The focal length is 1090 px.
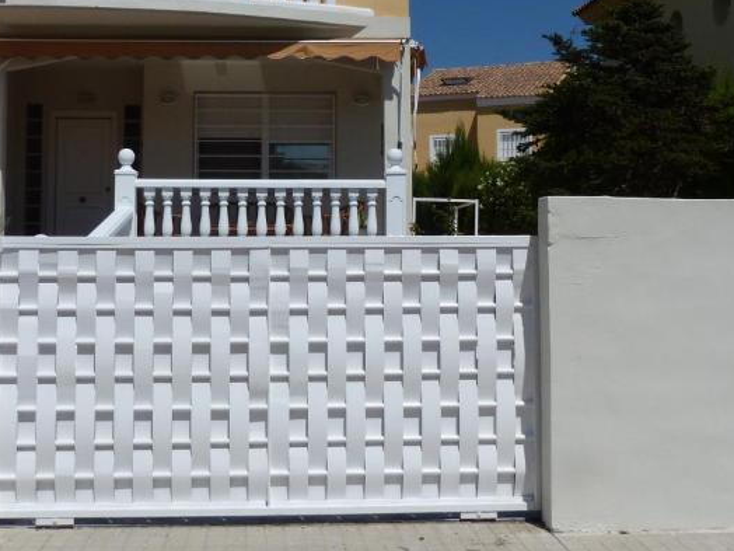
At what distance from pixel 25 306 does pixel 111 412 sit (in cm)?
92

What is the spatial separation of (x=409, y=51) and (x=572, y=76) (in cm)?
236

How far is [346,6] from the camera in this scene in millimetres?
14075

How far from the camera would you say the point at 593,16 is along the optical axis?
26.0 metres

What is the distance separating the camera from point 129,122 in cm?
1563

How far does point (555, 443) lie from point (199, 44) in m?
7.82

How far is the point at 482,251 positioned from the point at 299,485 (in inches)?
80.0

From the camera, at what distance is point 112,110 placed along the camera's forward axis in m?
15.6

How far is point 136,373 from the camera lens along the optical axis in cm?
737

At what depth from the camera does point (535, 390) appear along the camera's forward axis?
7.66 meters

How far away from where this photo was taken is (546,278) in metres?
7.45

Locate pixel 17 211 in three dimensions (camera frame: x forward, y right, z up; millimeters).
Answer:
(15518, -5054, 928)

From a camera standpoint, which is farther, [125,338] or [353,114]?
[353,114]

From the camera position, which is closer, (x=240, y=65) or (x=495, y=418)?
(x=495, y=418)

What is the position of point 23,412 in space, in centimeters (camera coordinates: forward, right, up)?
(730, -230, -91)

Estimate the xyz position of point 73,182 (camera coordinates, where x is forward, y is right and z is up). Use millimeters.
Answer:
(15721, -4300, 1351)

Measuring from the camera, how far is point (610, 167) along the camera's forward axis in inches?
556

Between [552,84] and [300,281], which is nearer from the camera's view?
[300,281]

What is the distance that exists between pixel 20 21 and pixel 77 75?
2030 millimetres

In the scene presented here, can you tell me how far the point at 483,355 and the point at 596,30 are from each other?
8800 mm

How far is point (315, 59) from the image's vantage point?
45.0ft
